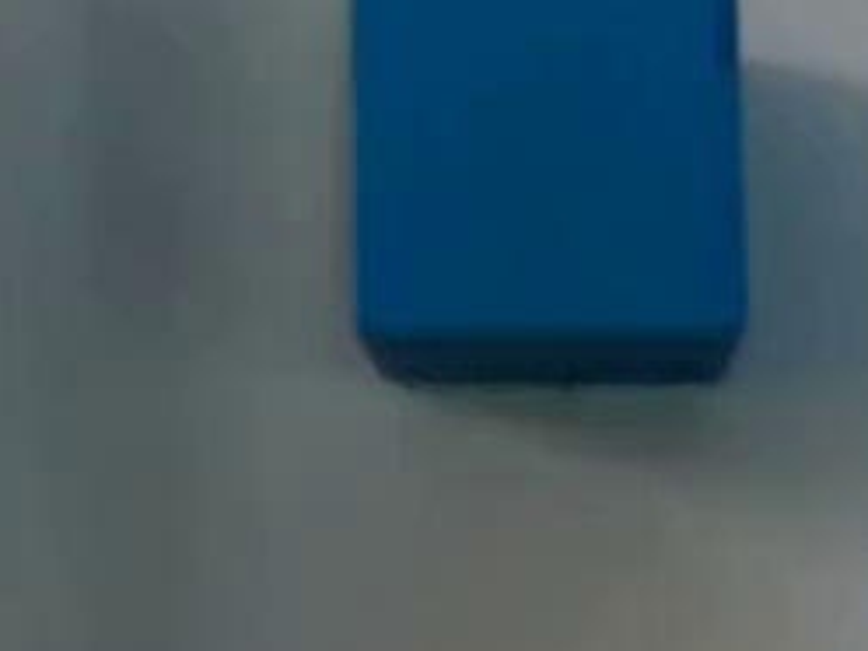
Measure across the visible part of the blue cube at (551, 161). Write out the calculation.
Actual span ≈ 4.9 cm
Edges: (355, 161), (740, 161)
Span in pixels = 740 − 355 = 385 px
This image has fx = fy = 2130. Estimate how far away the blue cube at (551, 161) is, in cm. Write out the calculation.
Depth = focal length × actual span / span in pixels = 2130 × 4.9 / 385 = 27.1 cm
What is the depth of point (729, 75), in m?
0.271
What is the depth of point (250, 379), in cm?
32.6
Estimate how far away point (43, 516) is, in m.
0.328
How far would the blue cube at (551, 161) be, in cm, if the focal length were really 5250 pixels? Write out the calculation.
Depth = focal length × actual span / span in pixels = 5250 × 4.9 / 385 = 66.8 cm
